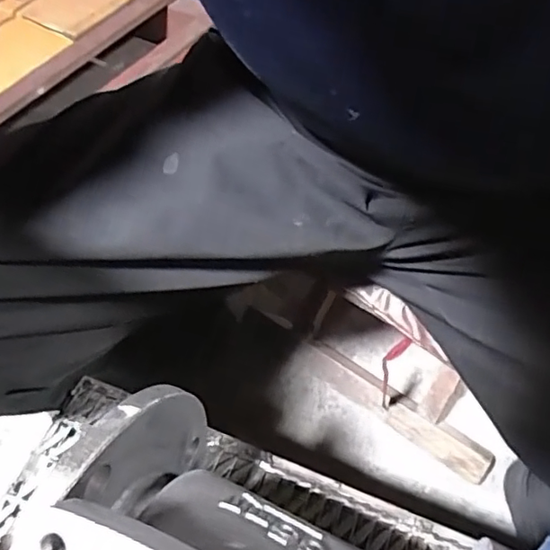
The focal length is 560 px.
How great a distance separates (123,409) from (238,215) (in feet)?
0.412

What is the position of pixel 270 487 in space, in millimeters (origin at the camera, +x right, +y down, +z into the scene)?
(-3, 153, 415)

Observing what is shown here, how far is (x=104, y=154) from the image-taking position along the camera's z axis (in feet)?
1.136

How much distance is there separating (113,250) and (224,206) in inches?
2.76

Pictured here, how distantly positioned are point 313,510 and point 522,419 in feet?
0.521

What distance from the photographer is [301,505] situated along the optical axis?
0.407 m

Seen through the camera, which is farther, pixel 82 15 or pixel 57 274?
pixel 82 15

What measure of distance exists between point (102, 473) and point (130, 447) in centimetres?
2.0

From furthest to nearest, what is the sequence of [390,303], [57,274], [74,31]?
[74,31] > [390,303] > [57,274]

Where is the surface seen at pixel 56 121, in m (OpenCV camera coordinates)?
(-0.143, -0.101, 0.362)

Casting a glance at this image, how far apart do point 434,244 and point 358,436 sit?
344mm

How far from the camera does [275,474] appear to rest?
0.421 metres

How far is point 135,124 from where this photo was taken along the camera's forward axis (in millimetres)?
356

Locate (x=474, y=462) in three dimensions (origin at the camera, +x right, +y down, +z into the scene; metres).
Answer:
(0.203, 0.190, 0.584)

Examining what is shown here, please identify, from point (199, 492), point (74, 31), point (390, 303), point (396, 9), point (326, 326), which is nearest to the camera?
point (396, 9)

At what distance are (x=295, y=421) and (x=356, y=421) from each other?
69 millimetres

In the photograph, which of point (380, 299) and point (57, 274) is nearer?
point (57, 274)

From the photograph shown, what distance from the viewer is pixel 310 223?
341 mm

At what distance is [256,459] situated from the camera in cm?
42.7

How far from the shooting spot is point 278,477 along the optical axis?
420mm

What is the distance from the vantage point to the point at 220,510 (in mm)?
272

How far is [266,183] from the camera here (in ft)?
1.103

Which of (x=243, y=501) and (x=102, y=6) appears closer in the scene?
(x=243, y=501)
